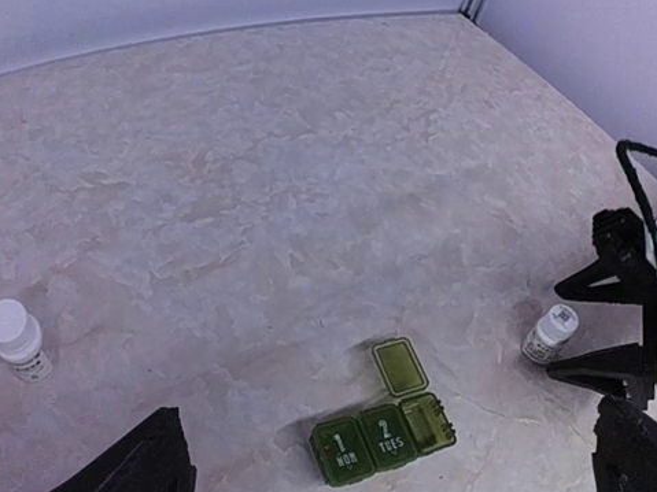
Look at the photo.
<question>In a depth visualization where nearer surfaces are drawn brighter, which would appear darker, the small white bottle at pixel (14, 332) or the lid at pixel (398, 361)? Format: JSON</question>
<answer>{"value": "the lid"}</answer>
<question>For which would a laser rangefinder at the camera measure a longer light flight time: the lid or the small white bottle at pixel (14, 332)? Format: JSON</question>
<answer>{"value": "the lid"}</answer>
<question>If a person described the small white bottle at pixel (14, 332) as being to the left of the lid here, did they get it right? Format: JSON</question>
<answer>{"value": "yes"}</answer>
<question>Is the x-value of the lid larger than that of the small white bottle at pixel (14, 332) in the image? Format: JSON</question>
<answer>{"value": "yes"}</answer>
